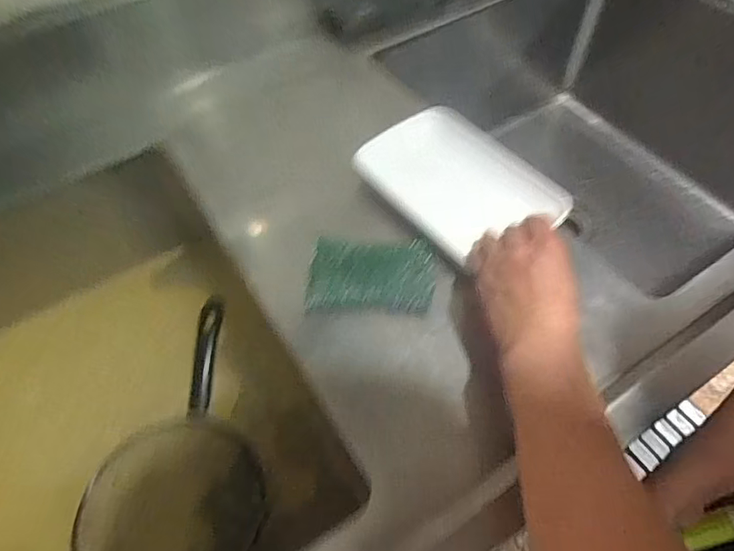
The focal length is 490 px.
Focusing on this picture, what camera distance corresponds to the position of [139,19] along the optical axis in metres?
0.664

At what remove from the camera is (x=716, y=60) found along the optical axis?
899 millimetres

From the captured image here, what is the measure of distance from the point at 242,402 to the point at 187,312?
0.146m

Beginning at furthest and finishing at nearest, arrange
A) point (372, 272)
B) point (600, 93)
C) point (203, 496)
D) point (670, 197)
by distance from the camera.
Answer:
point (600, 93) > point (670, 197) > point (203, 496) > point (372, 272)

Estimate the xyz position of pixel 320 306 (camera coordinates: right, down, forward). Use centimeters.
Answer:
(-4.3, 2.9, 46.0)

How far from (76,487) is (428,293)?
0.467 m

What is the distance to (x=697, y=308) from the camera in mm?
445

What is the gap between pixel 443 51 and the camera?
2.619 feet

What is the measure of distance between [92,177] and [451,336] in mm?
525

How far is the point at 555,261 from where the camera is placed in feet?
1.200

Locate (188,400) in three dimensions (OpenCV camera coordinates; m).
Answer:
(-0.226, 0.159, 0.625)

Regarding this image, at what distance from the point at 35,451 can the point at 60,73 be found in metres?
0.464

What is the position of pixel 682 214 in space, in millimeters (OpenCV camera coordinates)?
(550, -106, 861)

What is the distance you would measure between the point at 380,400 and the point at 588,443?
0.171 m

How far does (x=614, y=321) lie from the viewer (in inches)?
17.57

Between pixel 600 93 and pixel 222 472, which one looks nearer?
pixel 222 472

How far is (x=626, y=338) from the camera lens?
0.435 metres

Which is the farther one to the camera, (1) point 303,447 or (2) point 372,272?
(1) point 303,447

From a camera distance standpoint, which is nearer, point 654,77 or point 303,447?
point 303,447

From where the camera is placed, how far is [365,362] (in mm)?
433

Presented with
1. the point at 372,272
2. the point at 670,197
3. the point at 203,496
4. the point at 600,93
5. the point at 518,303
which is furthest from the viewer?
the point at 600,93

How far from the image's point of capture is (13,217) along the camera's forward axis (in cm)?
70.3

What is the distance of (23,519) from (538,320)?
0.588m
